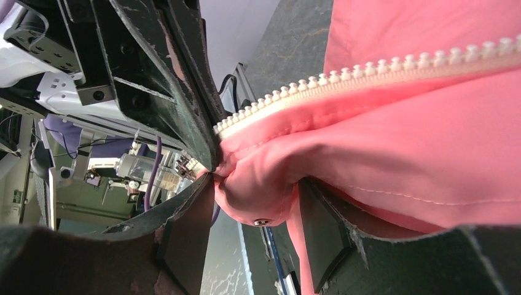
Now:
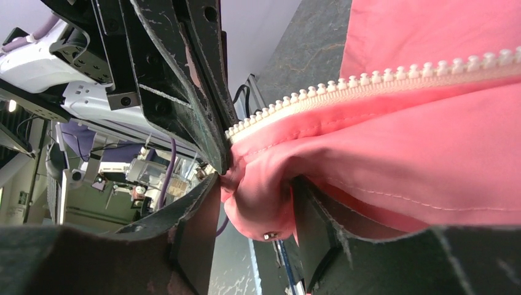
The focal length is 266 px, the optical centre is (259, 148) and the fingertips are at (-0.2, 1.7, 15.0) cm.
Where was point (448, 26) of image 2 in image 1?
[436, 5]
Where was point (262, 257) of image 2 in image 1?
[252, 251]
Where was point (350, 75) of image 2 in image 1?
[340, 65]
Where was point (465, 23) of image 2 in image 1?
[453, 0]
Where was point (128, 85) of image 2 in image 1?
[101, 77]
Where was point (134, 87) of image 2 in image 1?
[108, 80]
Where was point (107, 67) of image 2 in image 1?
[74, 57]
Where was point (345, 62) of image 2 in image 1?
[330, 48]
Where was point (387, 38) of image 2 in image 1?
[372, 20]
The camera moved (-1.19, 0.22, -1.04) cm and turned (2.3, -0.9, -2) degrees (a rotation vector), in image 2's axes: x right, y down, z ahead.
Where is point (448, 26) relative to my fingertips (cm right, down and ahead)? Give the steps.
In image 1: (436, 5)
Lens distortion: small
With the camera's turn undone = (436, 5) rotated by (-2.3, 0.9, 2) degrees = (443, 23)
Shift in x = 443 - 448 = -5 px, too small to triangulate
Depth by eye ~ 20.8 cm
Right of the camera ~ 15.0 cm
Down from the camera ~ -9.6 cm
Offset = (right, down, depth) - fingertips = (15.0, -9.6, 20.8) - (-0.2, 1.7, 15.0) = (15.2, -11.3, 5.8) cm
Would the fingertips close on that exact spot? no
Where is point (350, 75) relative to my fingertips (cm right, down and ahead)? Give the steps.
In image 1: (340, 65)
Lens distortion: small
With the camera's turn undone = (340, 65) rotated by (-2.3, 0.9, 2) degrees = (346, 79)
Shift in x = 346 - 350 = -4 px, too small to triangulate
Depth by eye ~ 27.3 cm
Right of the camera = (x - centre x) * depth / focal length = (350 - 259) * 27.3 / 266 = 9.3 cm
Down from the camera = (y - centre y) * depth / focal length = (75 - 148) * 27.3 / 266 = -7.5 cm
Offset = (right, down, depth) - fingertips = (9.3, -7.5, 27.3) - (-0.2, 1.7, 15.0) = (9.5, -9.2, 12.3) cm
Would the fingertips close on that exact spot? no
